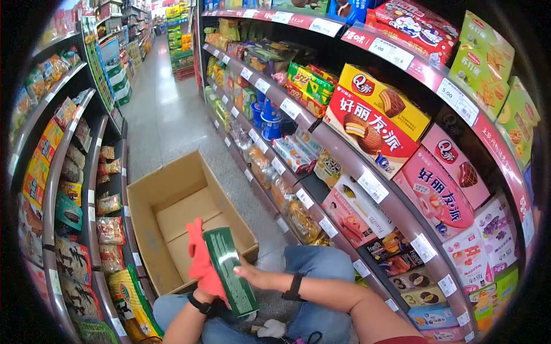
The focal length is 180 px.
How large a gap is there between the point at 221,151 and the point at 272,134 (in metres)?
0.613

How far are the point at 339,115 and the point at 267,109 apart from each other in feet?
1.257

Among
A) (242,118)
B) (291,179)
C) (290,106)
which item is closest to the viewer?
(290,106)

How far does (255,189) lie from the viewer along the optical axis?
3.571 feet

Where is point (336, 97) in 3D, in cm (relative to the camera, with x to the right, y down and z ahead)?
(15.3, -17.0, 40.0)

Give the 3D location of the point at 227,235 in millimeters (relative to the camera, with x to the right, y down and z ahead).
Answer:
(-101, 150, 347)

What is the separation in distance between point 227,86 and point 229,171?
1.836ft

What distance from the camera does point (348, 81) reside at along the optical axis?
34.8 centimetres

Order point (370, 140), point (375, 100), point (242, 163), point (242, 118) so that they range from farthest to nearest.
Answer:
point (242, 163)
point (242, 118)
point (370, 140)
point (375, 100)

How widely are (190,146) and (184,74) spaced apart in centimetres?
127.0

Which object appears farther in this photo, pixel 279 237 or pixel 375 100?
pixel 279 237

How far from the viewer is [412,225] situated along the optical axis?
0.299m

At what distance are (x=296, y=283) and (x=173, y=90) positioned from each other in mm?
2354

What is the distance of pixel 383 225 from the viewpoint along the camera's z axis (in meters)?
0.390

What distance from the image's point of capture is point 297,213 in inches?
27.32

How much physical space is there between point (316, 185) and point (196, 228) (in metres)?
0.483

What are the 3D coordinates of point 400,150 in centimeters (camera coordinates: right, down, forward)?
(27.0, -3.1, 30.8)

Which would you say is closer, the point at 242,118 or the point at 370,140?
the point at 370,140

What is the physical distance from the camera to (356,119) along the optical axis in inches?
14.77

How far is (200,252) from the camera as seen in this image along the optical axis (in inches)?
12.11

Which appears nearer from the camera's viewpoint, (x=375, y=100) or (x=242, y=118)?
(x=375, y=100)

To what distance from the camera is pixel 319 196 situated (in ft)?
2.124

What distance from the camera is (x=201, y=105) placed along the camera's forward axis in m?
1.632
